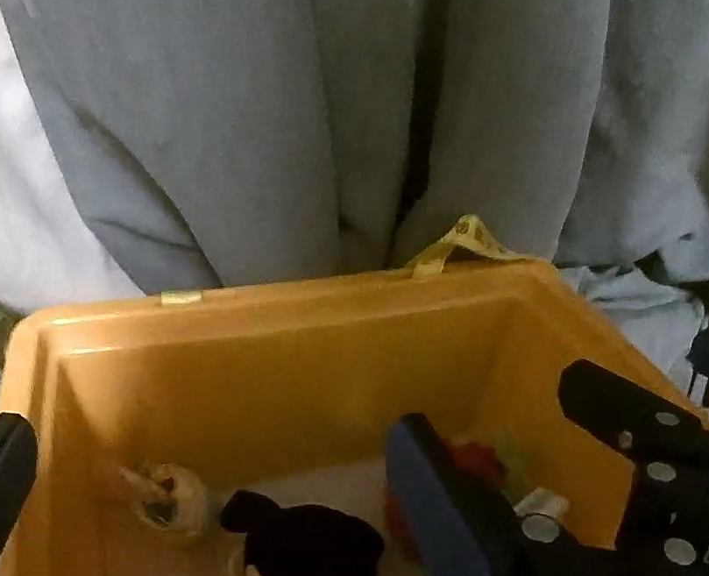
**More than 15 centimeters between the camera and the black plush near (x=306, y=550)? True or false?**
true

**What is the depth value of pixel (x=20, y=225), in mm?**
255 millimeters

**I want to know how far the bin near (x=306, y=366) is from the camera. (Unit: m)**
0.275 meters

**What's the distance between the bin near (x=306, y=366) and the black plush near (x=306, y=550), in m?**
0.094 meters

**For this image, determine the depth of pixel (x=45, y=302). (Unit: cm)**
28.1 centimeters

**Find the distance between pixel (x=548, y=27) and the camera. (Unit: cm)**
24.1 centimeters

